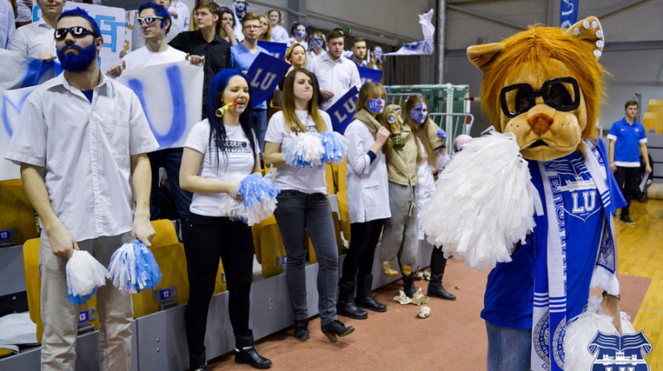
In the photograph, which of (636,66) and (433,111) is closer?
(433,111)

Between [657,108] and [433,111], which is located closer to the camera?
[433,111]

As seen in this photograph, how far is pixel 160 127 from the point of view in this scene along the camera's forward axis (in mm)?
3496

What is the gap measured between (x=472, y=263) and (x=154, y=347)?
76.2 inches

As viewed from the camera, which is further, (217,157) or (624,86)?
(624,86)

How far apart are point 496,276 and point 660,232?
273 inches

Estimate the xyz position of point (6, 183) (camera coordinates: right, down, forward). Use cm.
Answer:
(-175, -1, 308)

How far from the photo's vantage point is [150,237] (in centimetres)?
224

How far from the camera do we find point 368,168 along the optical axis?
3.82m

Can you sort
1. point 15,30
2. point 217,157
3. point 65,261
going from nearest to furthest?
1. point 65,261
2. point 217,157
3. point 15,30

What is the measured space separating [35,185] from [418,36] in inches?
617

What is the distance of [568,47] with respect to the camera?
1.63 meters

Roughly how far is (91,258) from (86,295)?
133mm

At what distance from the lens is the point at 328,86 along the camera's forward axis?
5.86 metres

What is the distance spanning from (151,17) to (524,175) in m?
2.73

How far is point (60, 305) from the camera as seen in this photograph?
2.10 metres

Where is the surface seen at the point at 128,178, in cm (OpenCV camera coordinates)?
(-81, -3, 228)

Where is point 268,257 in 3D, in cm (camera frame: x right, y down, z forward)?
(-40, 45, 361)

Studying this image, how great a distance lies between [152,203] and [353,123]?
142cm

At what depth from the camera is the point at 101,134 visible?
218 centimetres

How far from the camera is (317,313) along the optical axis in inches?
156

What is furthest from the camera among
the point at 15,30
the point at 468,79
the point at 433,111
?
the point at 468,79

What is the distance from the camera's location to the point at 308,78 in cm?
341
